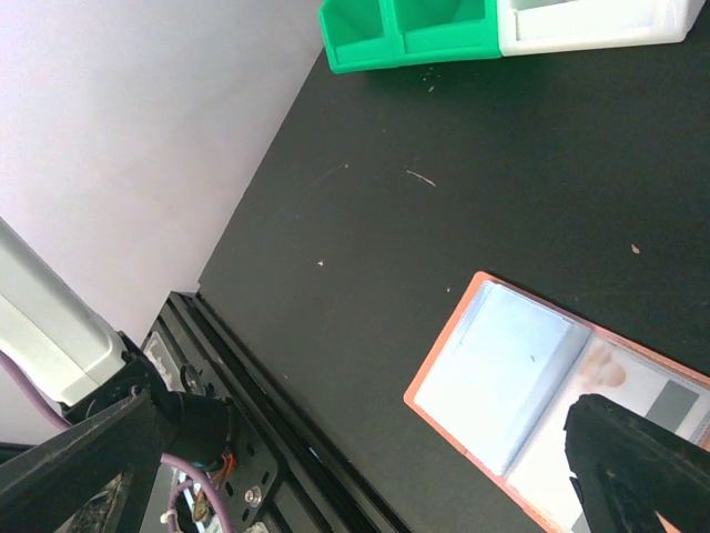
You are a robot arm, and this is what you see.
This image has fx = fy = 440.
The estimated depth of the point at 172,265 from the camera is 65.8 centimeters.
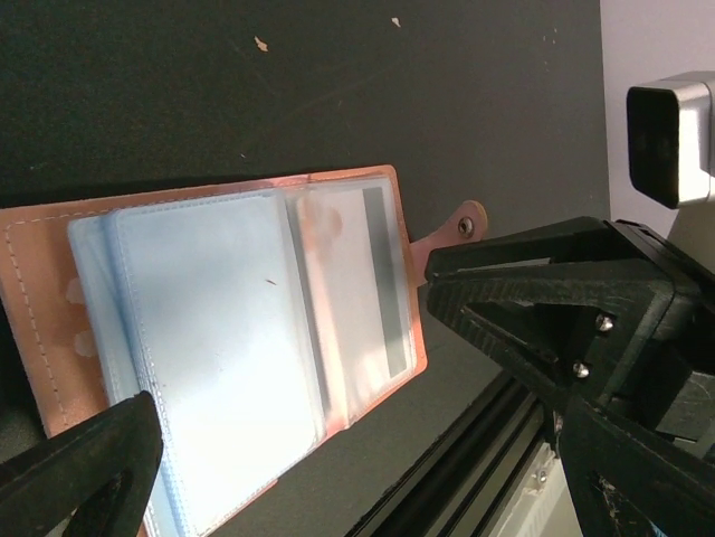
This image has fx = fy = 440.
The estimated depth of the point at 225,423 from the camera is 12.9 centimeters.
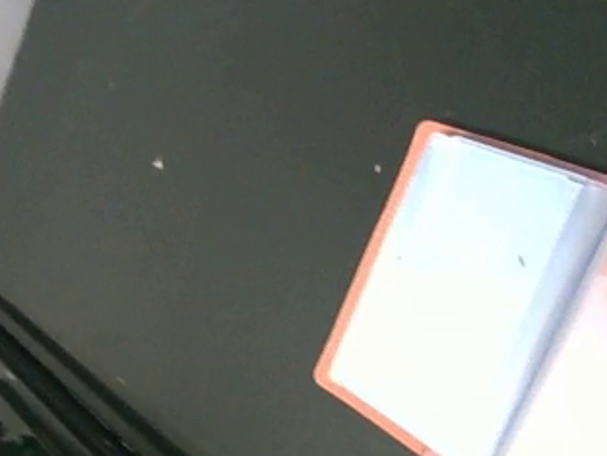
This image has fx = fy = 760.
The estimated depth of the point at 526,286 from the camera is 22.1 centimeters.
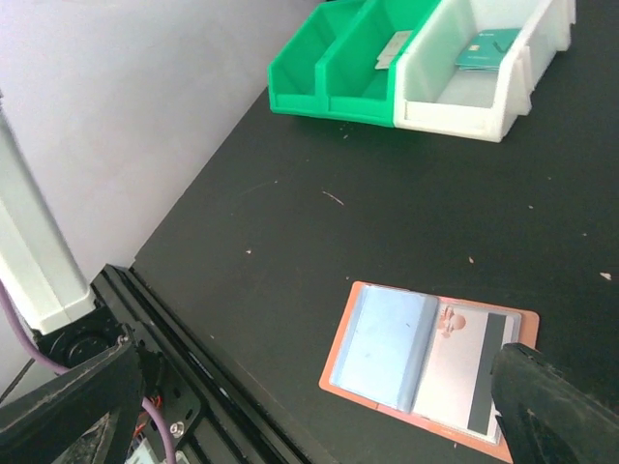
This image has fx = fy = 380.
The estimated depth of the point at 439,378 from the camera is 28.4 centimeters.
